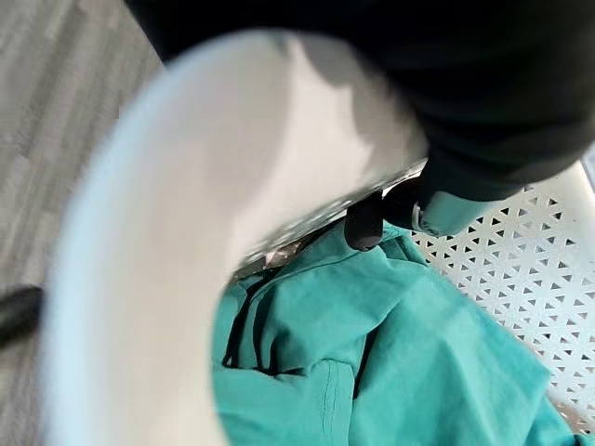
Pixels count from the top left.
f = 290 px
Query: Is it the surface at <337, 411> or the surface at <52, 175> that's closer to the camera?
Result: The surface at <337, 411>
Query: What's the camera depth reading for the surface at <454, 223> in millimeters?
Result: Around 93 mm
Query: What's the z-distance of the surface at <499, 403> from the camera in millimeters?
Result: Around 164 mm
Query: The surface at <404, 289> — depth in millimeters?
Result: Around 174 mm
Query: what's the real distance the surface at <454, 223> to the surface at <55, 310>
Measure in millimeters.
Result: Around 101 mm
